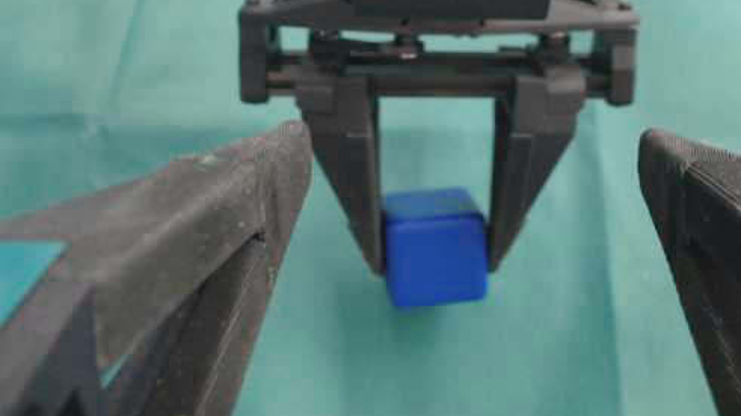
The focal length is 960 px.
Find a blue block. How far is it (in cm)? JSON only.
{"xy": [433, 226], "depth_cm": 35.3}
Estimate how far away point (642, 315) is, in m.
0.425
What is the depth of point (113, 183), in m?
0.450
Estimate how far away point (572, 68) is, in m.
0.318
